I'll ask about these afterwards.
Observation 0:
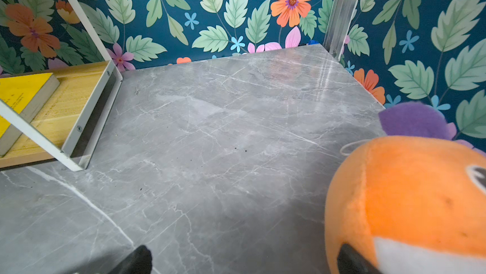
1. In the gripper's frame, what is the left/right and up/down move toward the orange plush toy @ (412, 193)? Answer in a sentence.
The gripper is lined up with the orange plush toy @ (412, 193) once it moves 77 millimeters to the right and 31 millimeters up.
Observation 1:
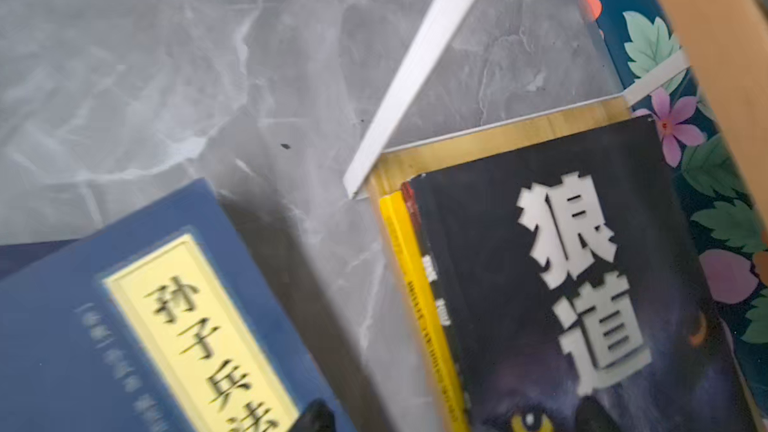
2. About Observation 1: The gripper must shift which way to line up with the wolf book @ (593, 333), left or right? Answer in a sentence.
To line up with the wolf book @ (593, 333), the gripper must shift right.
